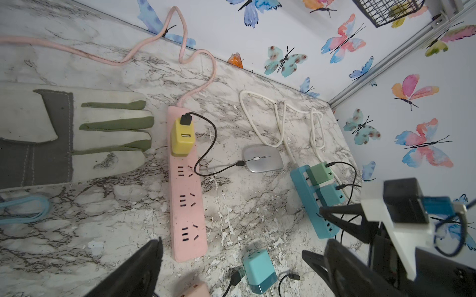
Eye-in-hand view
Prompt: After mirroring the image horizontally, which of the two has the larger x coordinate, the silver wireless mouse or the yellow charger?
Response: the yellow charger

Prompt: Judging sizes from this photo as if everything were the same distance away, would you underestimate or overestimate the size of the pink power strip at pixel (x=187, y=212) relative to the silver wireless mouse?
Response: overestimate

Prompt: Horizontally in the camera view, the space between the silver wireless mouse and the yellow charger lies on which side of the yellow charger, left or right?
Response: right

